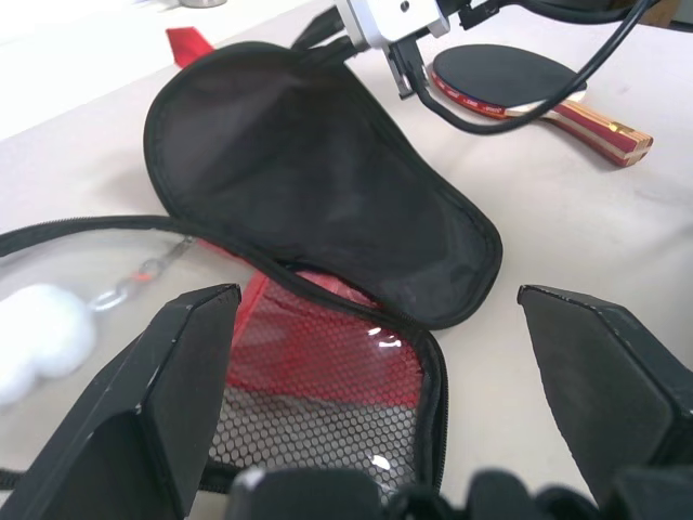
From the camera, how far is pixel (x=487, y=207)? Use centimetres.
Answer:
32.8cm
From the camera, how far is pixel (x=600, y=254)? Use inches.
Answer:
11.7in
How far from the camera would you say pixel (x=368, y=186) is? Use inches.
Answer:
12.3in
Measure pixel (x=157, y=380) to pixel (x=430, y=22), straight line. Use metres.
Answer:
0.239m
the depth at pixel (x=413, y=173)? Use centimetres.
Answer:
32.5cm
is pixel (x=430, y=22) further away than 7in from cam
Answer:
Yep
